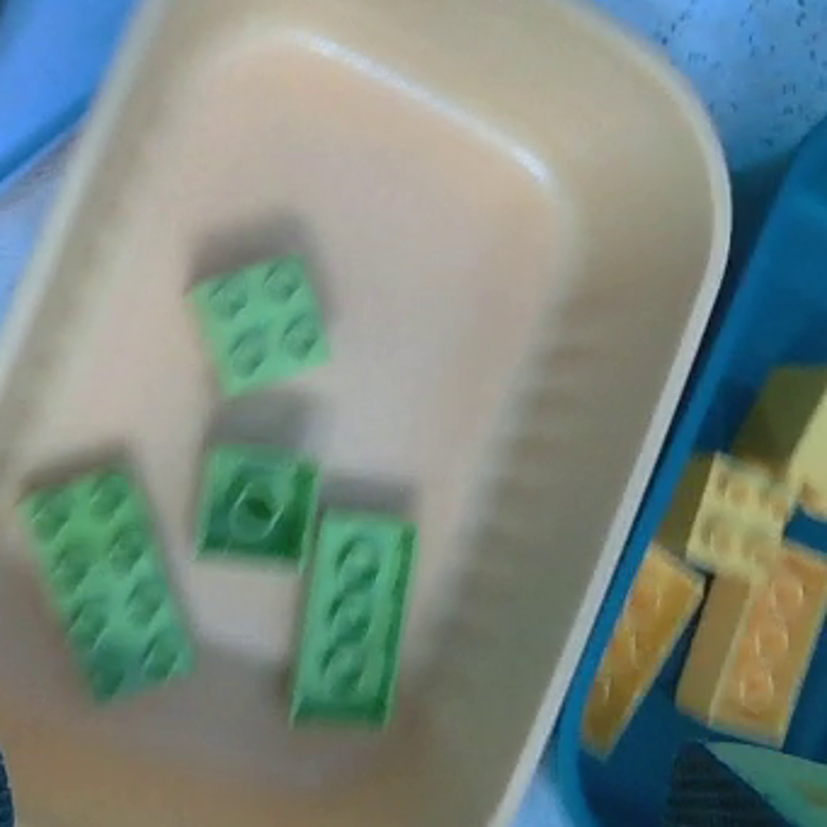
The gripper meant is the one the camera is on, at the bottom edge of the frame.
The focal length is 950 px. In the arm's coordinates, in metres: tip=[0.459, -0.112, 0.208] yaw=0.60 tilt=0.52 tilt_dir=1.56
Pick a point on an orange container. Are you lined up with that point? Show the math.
Orange container: at (348, 86)
Spot straight below the gripper: (139, 533)
Offset right in the image: about 0.064 m
Offset up in the image: about 0.132 m
Image right, in the arm's axes = (cos(yaw), sin(yaw)) = (cos(0.60), sin(0.60)) = (0.825, 0.565)
Image up, in the arm's axes = (-sin(yaw), cos(yaw)) = (-0.565, 0.825)
Move = offset right * image right + offset up * image up = 0.064 * (0.825, 0.565) + 0.132 * (-0.565, 0.825) = (-0.022, 0.145) m
Target = tip + move = (0.459, -0.112) + (-0.022, 0.145) = (0.437, 0.033) m
Distance to move = sqrt((-0.022)^2 + 0.145^2) = 0.147 m
Lined up (within 0.02 m)? 0.147 >= 0.02, so no
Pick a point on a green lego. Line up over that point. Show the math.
Green lego: at (93, 539)
Spot straight below the gripper: (139, 533)
Offset right in the image: about -0.013 m
Offset up in the image: about -0.001 m
Image right, in the arm's axes = (cos(yaw), sin(yaw)) = (cos(0.60), sin(0.60)) = (0.825, 0.565)
Image up, in the arm's axes = (-sin(yaw), cos(yaw)) = (-0.565, 0.825)
Move = offset right * image right + offset up * image up = -0.013 * (0.825, 0.565) + (-0.001) * (-0.565, 0.825) = (-0.010, -0.008) m
Target = tip + move = (0.459, -0.112) + (-0.010, -0.008) = (0.449, -0.120) m
Distance to move = sqrt((-0.010)^2 + (-0.008)^2) = 0.013 m
Lined up to begin with (within 0.02 m)? 0.013 < 0.02, so yes
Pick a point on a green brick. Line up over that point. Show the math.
Green brick: at (362, 551)
Spot straight below the gripper: (139, 533)
Offset right in the image: about 0.066 m
Offset up in the image: about -0.009 m
Image right, in the arm's axes = (cos(yaw), sin(yaw)) = (cos(0.60), sin(0.60)) = (0.825, 0.565)
Image up, in the arm's axes = (-sin(yaw), cos(yaw)) = (-0.565, 0.825)
Move = offset right * image right + offset up * image up = 0.066 * (0.825, 0.565) + (-0.009) * (-0.565, 0.825) = (0.060, 0.030) m
Target = tip + move = (0.459, -0.112) + (0.060, 0.030) = (0.519, -0.082) m
Distance to move = sqrt(0.060^2 + 0.030^2) = 0.067 m
Lined up to begin with (within 0.02 m)? 0.067 >= 0.02, so no
